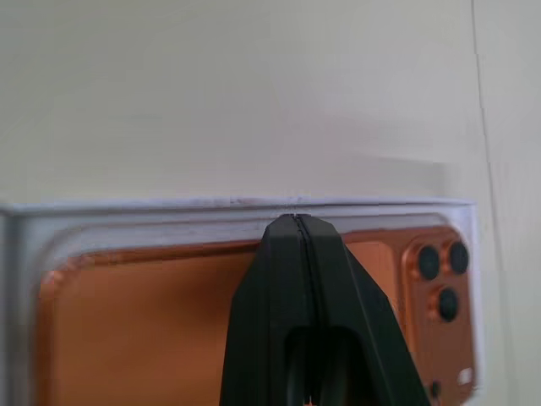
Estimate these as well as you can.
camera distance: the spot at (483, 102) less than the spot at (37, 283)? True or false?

False

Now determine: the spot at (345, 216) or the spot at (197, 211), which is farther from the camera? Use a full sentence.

Out of the spot at (345, 216) and the spot at (197, 211), the one further from the camera is the spot at (345, 216).

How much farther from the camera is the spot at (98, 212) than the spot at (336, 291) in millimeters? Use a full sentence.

The spot at (98, 212) is farther from the camera than the spot at (336, 291) by 23 millimetres.

